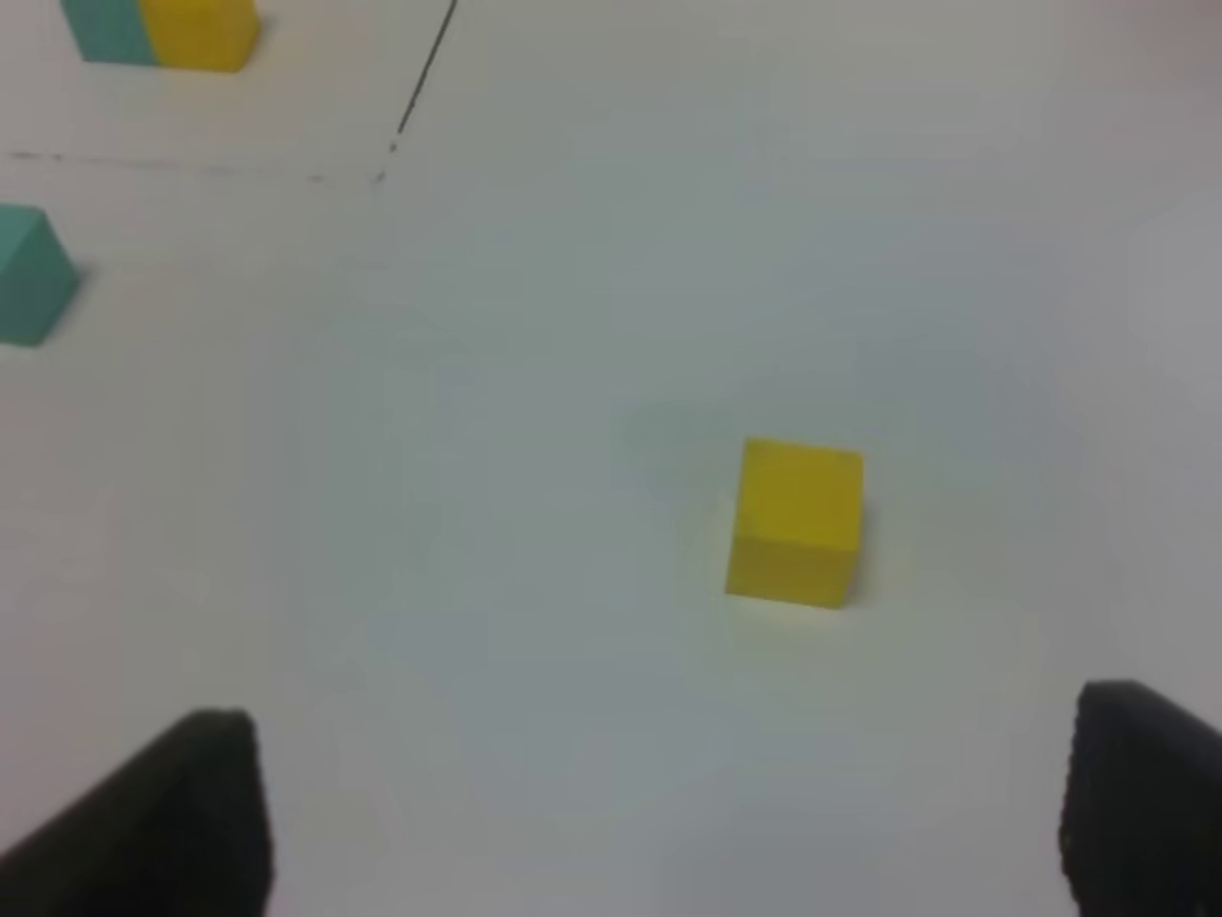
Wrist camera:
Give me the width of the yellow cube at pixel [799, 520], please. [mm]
41 millimetres

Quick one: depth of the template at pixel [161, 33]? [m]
0.568 metres

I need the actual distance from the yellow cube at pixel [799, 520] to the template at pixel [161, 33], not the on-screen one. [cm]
40.5 centimetres

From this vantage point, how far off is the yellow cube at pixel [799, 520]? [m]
0.380 metres

